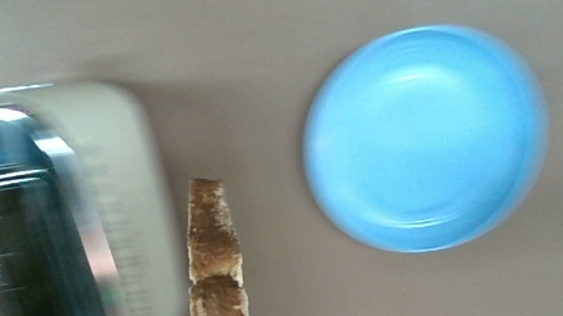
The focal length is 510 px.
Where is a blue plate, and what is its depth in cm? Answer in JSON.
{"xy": [425, 128], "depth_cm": 45.3}
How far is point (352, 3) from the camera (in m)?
0.430
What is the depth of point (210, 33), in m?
0.440
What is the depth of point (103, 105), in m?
0.378
